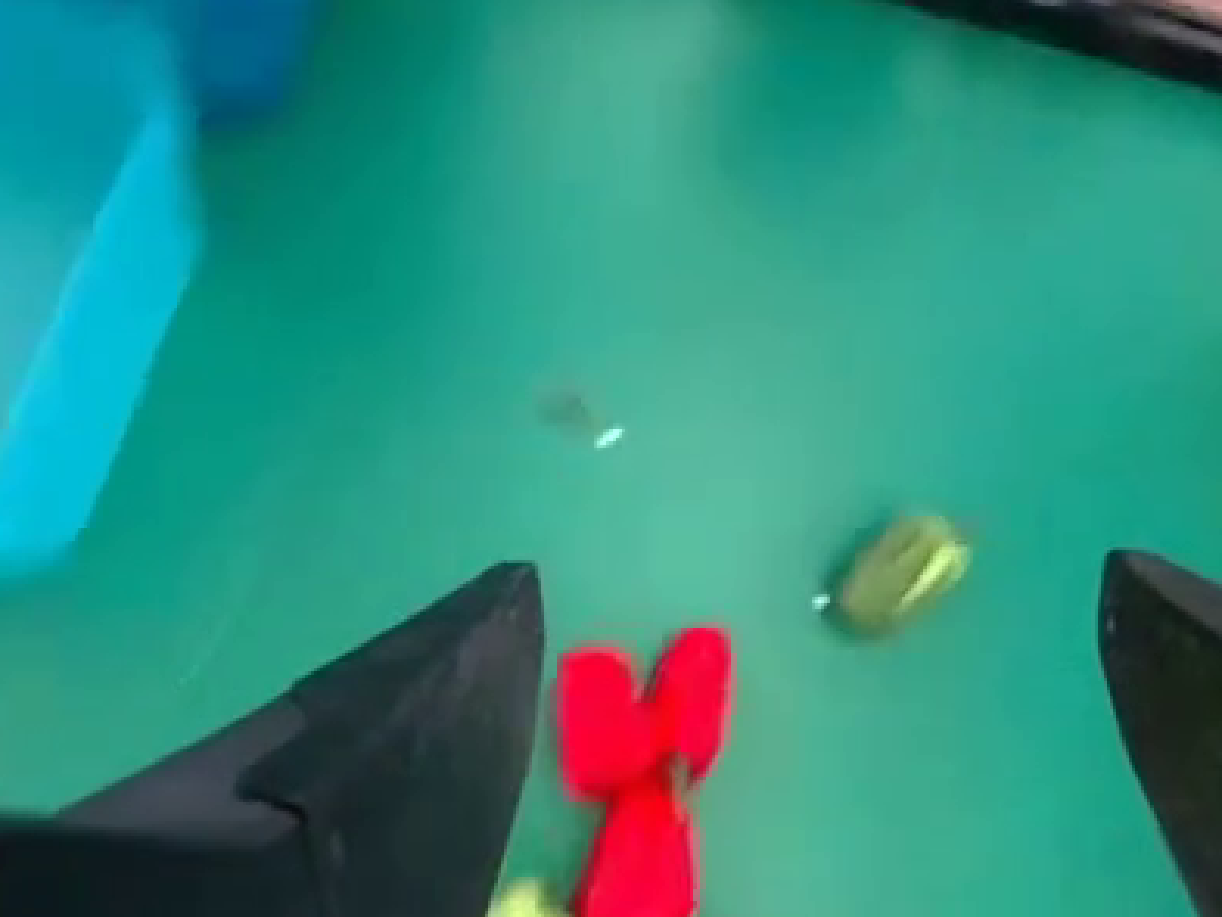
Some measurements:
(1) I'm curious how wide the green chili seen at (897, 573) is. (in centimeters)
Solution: That'd be about 2.3cm.
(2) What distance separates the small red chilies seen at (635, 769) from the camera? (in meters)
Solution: That's 0.255m.
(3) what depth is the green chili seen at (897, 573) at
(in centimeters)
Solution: Close to 28.0cm.
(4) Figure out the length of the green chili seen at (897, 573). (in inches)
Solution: That's around 1.5in.
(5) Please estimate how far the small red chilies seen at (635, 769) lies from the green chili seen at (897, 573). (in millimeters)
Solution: About 89mm.
